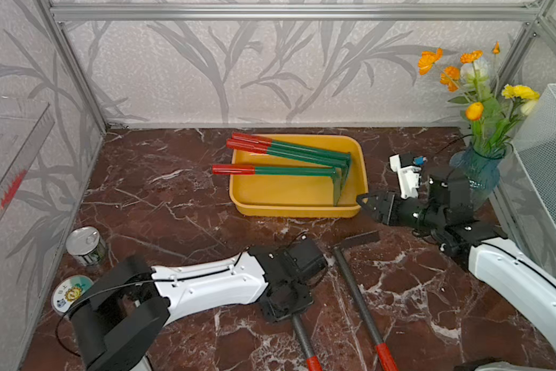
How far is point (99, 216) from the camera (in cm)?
102.9
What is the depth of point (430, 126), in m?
1.263
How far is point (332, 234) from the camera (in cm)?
99.2
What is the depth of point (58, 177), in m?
1.042
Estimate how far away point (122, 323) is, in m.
0.443
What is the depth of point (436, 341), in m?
0.832
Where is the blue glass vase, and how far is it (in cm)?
(478, 165), 92.9 cm
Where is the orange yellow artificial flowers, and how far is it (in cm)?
(490, 113), 89.1 cm
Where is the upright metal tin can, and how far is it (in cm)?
(85, 243), 91.5 cm
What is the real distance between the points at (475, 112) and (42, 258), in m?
1.067
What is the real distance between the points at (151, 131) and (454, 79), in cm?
88.7
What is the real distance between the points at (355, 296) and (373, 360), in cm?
12.8
